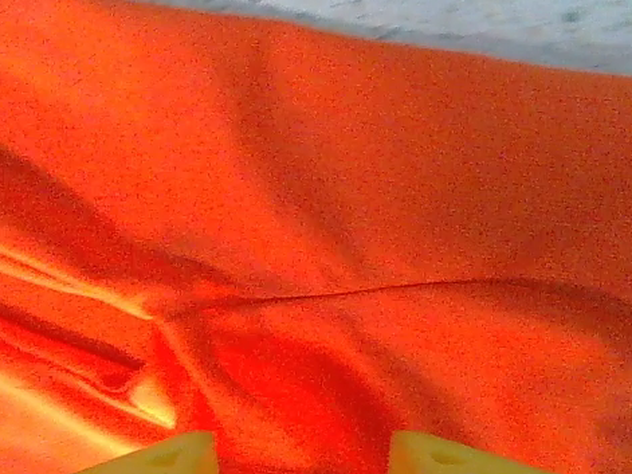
What depth would a depth sensor at the camera report for the surface at (316, 94)?
(1) 25.2 cm (2) 8.4 cm (3) 12.1 cm (4) 17.4 cm
(4) 17.4 cm
camera to the surface at (270, 355) distance pls
(1) 30.4 cm (2) 17.1 cm (3) 53.9 cm
(2) 17.1 cm
From this vantage point, how far off is the surface at (141, 149)?
(1) 18.3 cm (2) 33.5 cm
(1) 18.3 cm
How far from the camera would you say the surface at (419, 30) is?
(1) 16.9 cm (2) 24.9 cm (3) 11.5 cm
(1) 16.9 cm
Tell me the distance from the viewpoint to the surface at (475, 117).
(1) 34.3 cm (2) 16.9 cm (3) 48.8 cm (4) 24.1 cm
(2) 16.9 cm
Estimate the camera's range to the surface at (124, 176).
(1) 49.9 cm (2) 30.4 cm (3) 11.3 cm (4) 18.5 cm
(4) 18.5 cm
